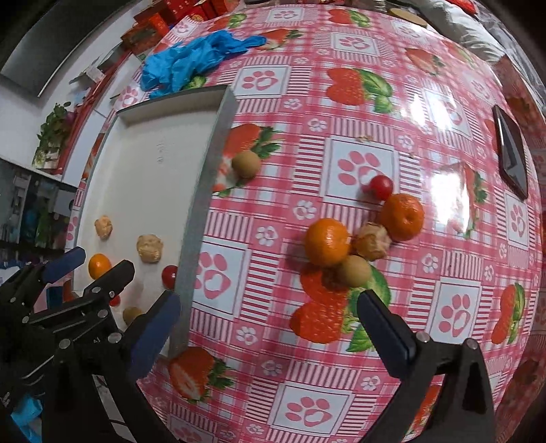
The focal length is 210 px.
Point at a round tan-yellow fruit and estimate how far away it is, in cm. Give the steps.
Location: (353, 271)
Edge pixels: (343, 284), (365, 259)
Size in the image = sqrt((365 - 343)^2 + (284 - 259)^2) = 33 px
Physical size ≈ 2.5 cm
Distance from the camera = focal length * physical size / size in the image = 210 * 2.5 / 33 = 15.9 cm
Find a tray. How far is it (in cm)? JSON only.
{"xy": [160, 151], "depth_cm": 23.0}
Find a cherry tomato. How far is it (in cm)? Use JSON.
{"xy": [379, 185], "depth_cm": 15.6}
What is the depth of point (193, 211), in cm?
17.7
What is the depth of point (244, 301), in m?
0.18
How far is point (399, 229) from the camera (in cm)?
14.0
